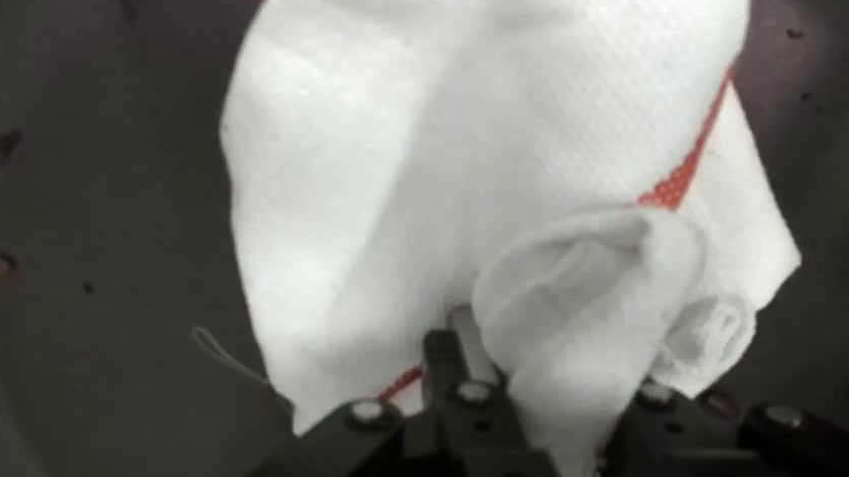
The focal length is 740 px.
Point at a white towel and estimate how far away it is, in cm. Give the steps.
Location: (481, 118)
Edges: (231, 214), (780, 214)
Size in the image = 780 - 231 = 549 px
Physical size ≈ 11.7 cm
Distance = focal length * physical size / size in the image = 740 * 11.7 / 549 = 15.8 cm
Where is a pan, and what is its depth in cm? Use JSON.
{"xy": [120, 399], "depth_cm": 20.3}
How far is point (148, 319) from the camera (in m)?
0.192
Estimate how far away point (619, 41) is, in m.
0.131
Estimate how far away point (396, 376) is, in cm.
16.7
